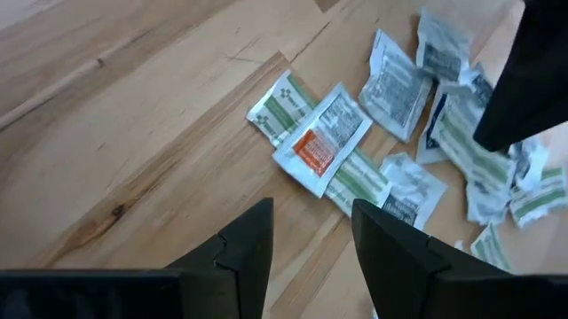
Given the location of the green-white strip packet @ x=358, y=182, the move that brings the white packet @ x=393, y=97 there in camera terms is 27 millimetres to the left, 52 millimetres down and 19 millimetres back.
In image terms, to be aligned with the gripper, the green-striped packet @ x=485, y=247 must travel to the left.
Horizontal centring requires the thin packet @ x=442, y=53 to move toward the left.
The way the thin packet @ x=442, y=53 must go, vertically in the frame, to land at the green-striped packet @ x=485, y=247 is down.
